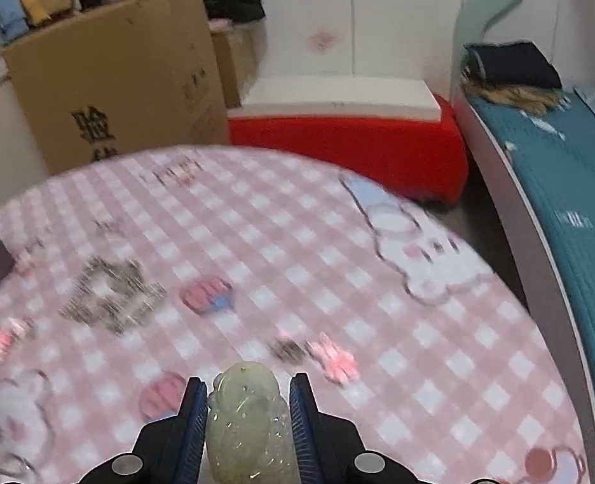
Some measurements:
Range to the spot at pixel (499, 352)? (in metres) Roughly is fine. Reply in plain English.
0.18 m from the camera.

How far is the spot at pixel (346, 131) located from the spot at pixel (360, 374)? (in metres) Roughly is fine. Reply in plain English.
About 1.10 m apart.

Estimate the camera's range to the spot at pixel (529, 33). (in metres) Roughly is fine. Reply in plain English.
About 1.14 m.

